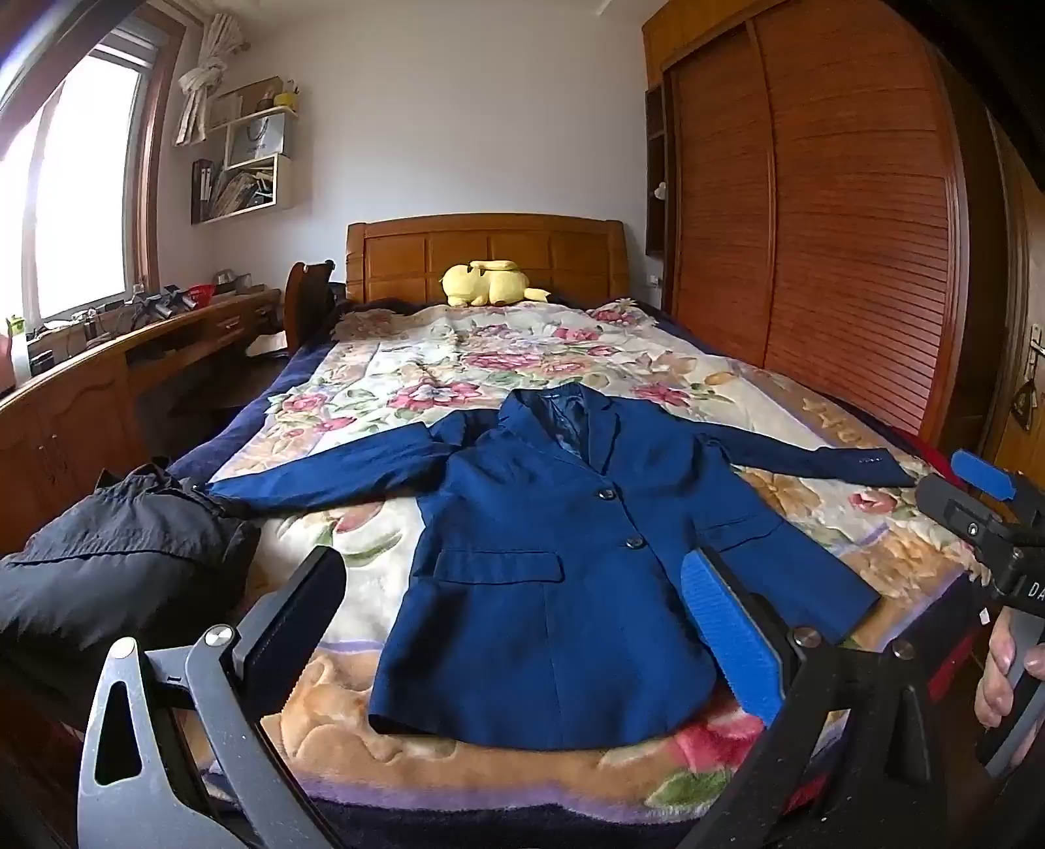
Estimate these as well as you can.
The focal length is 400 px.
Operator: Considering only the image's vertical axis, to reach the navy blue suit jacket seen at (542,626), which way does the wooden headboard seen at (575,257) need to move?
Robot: down
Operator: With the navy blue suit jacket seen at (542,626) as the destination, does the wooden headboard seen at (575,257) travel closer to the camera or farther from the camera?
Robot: closer
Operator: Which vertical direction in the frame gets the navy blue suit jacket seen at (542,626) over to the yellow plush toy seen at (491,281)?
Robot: up
